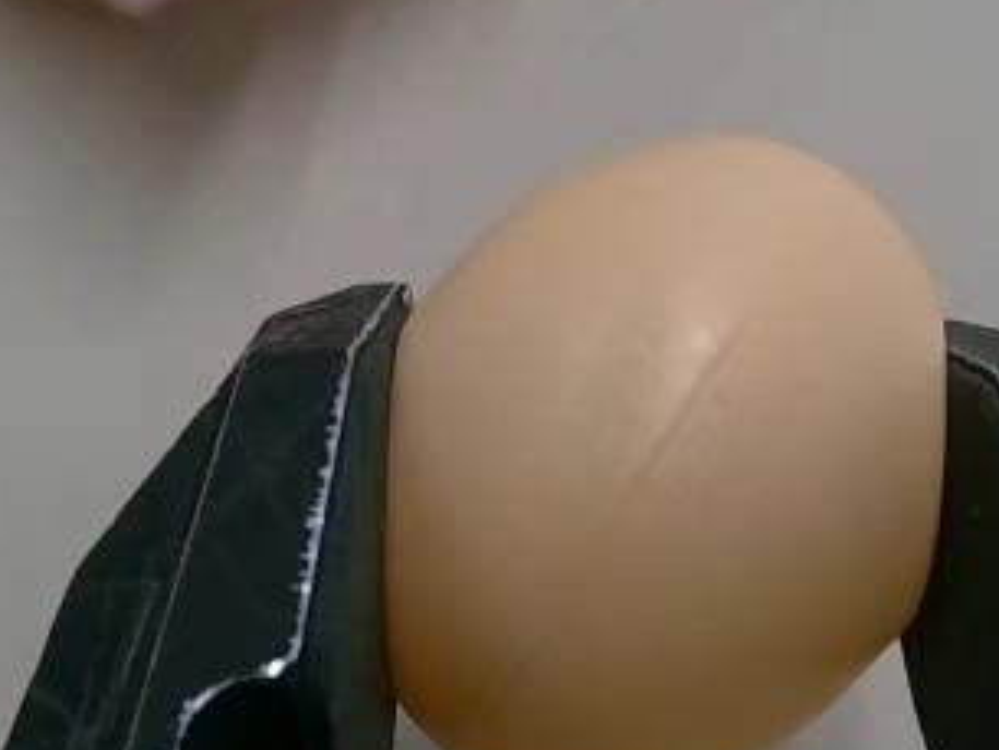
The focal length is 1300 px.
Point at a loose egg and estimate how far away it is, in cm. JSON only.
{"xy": [666, 456], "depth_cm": 7.6}
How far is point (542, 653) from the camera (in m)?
0.075
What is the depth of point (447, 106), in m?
0.157
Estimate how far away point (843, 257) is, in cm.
8.5
